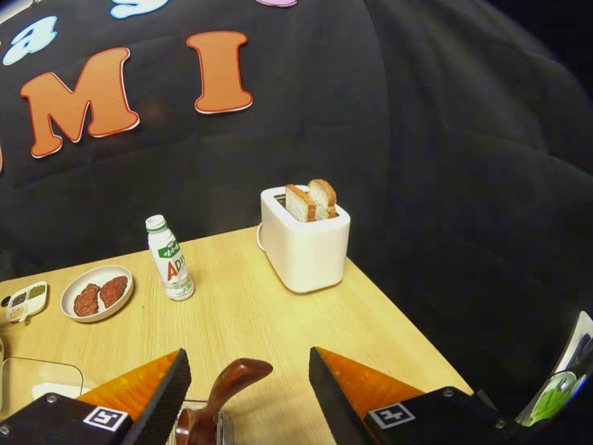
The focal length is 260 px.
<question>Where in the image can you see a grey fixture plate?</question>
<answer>No grey fixture plate in view, so I can't say.</answer>
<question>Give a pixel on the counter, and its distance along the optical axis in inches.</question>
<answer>(261,323), 15.9 in</answer>
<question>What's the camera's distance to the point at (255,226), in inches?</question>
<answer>Approximately 31.3 in.</answer>
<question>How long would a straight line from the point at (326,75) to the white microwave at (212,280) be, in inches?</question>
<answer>I don't see a white microwave.</answer>
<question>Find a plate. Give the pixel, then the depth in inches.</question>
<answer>(96,292), 17.6 in</answer>
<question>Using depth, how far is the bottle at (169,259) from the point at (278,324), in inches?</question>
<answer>Approximately 9.1 in.</answer>
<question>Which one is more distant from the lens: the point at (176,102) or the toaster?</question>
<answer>The point at (176,102) lies farther out.</answer>
